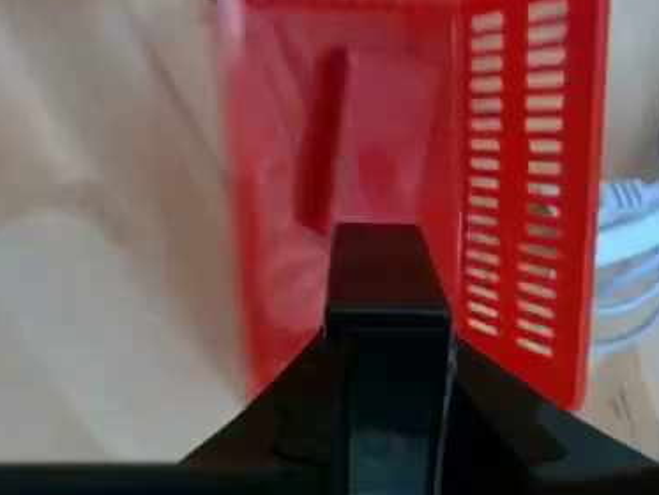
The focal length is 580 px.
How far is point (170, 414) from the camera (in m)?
0.20
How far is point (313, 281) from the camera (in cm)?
20.7
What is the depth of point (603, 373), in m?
0.28
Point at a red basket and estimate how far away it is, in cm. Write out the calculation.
Position in the image: (414, 38)
Edges: (232, 168), (598, 168)
Apparent size = 598 − 232 = 366 px
Real size ≈ 11.6 cm
Depth = focal length × real size ÷ apparent size = 580 × 11.6 ÷ 366 = 18.4 cm
